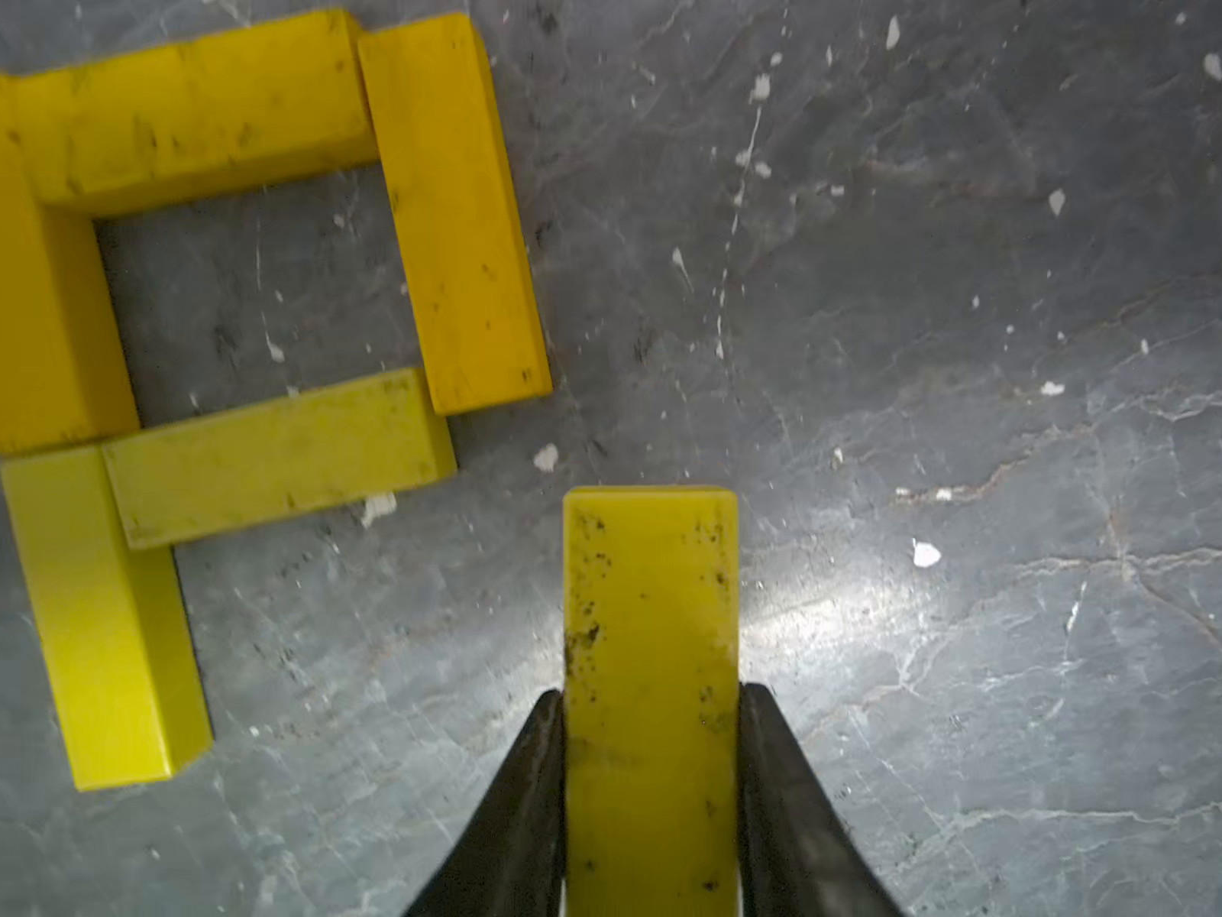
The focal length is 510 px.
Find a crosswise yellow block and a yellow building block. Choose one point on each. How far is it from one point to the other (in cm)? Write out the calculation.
Crosswise yellow block: pixel (236, 109), depth ≈ 13.0 cm
Yellow building block: pixel (648, 539), depth ≈ 8.1 cm
Offset in the image plane ≈ 14.1 cm
Depth offset = 13.0 - 8.1 = 4.9 cm
Total distance = √(offset in the image plane² + depth offset²) = √(14.1² + 4.9²) = 14.9 cm
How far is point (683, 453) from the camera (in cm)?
14.7
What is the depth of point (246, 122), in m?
0.130
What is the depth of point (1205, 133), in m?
0.137
